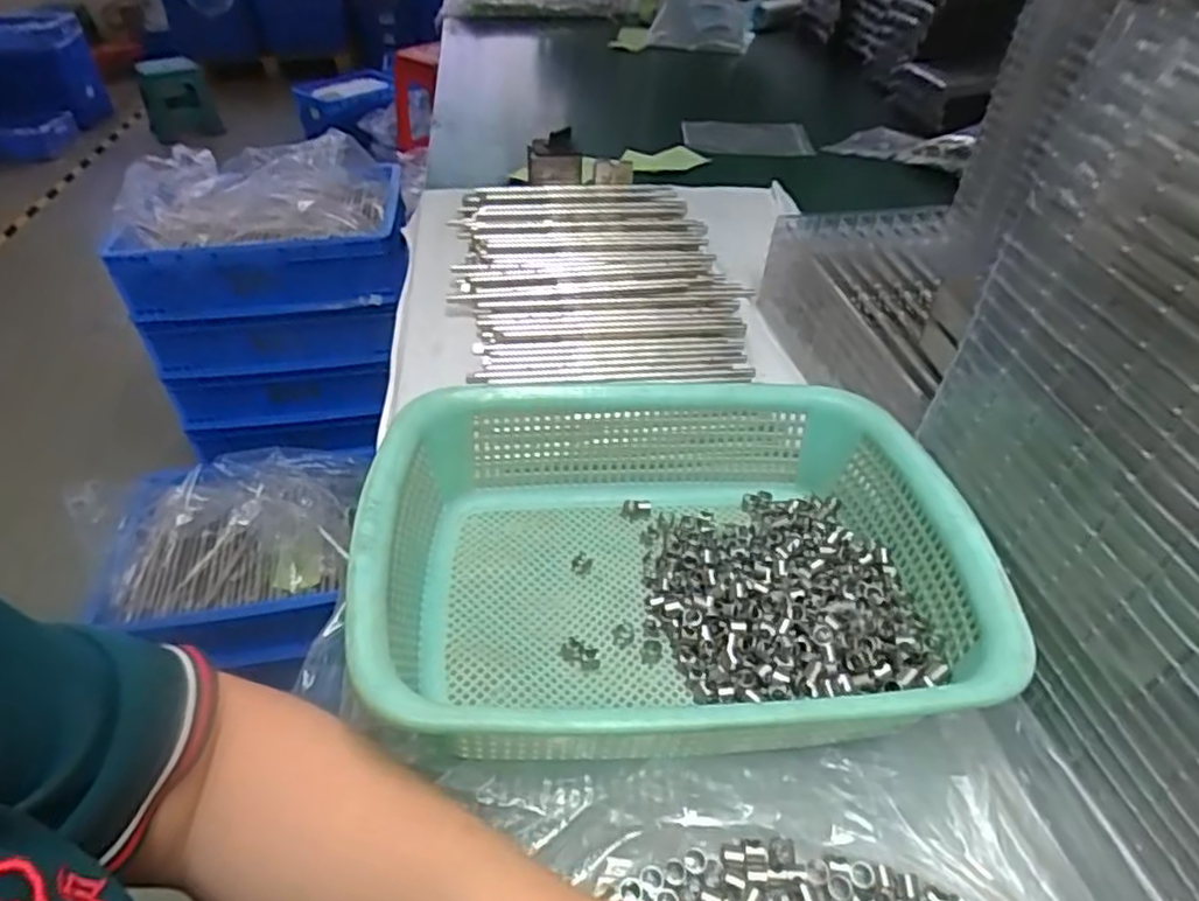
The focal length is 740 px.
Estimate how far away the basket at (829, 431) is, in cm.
38.3
